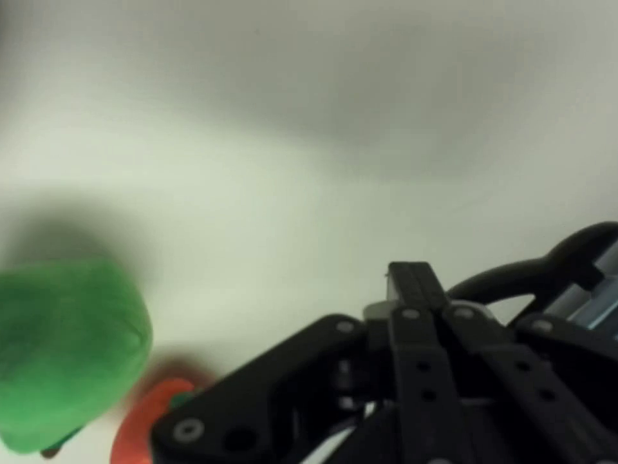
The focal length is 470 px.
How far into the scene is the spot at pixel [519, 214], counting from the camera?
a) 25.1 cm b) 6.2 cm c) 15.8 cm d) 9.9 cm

a

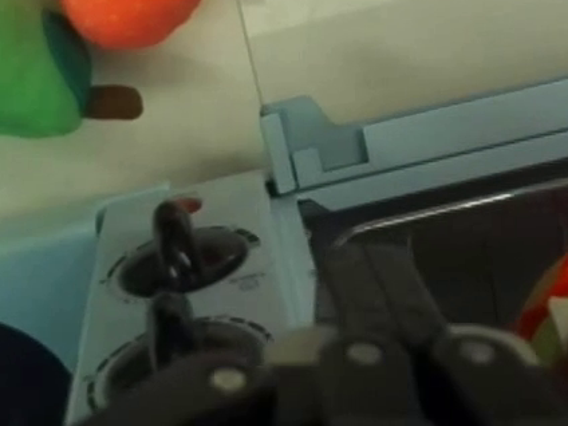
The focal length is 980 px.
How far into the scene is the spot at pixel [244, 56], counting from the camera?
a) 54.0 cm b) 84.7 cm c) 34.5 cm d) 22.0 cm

c

